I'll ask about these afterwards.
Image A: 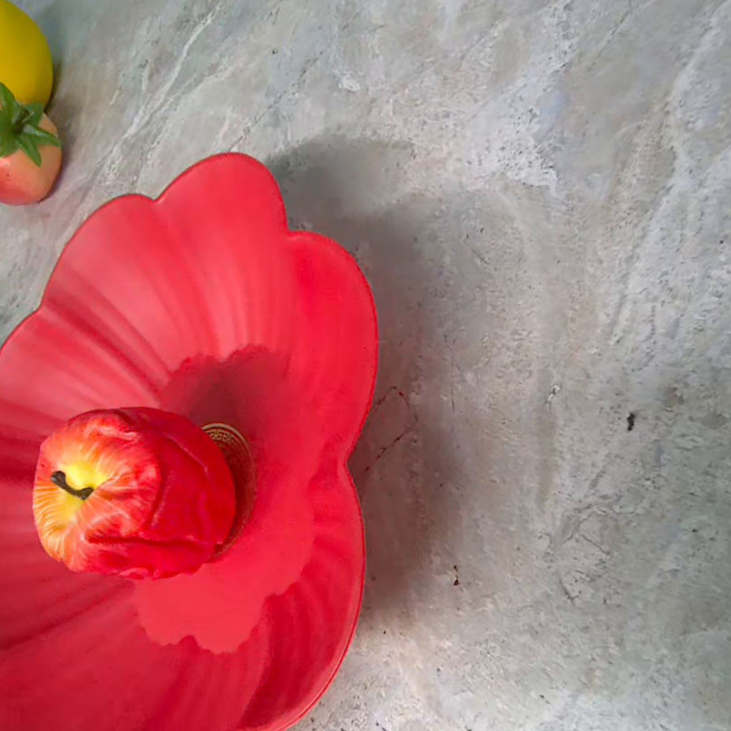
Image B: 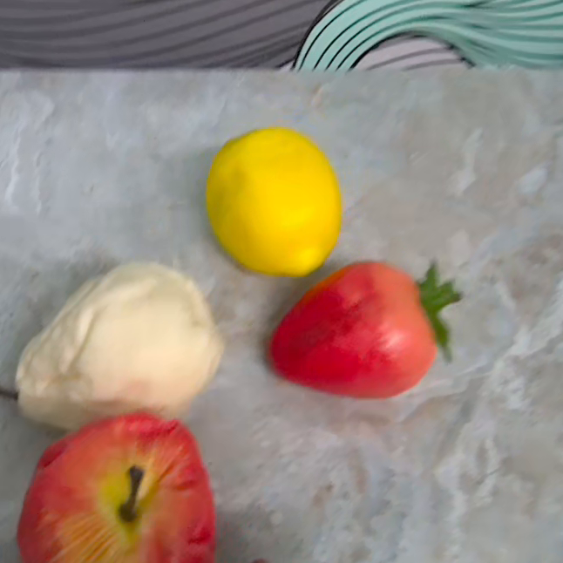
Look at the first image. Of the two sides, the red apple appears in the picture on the left.
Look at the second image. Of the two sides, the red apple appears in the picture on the left.
